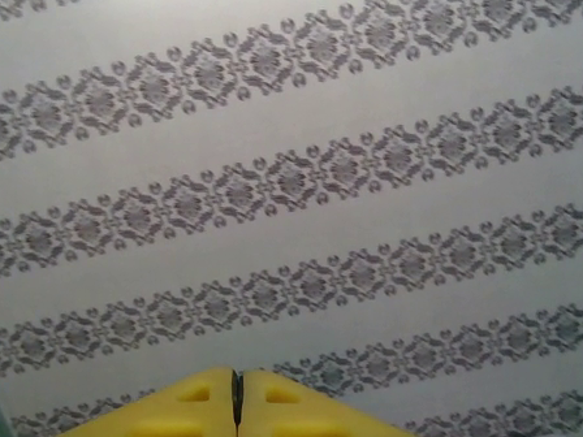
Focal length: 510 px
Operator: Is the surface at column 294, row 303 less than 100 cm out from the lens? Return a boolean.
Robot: true
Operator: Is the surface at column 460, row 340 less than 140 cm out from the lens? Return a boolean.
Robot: true
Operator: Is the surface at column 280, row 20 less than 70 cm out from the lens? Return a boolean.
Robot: true
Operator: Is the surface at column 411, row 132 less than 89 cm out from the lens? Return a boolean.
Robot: true
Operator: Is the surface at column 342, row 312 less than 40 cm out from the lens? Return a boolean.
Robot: false
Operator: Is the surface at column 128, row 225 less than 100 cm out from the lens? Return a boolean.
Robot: true
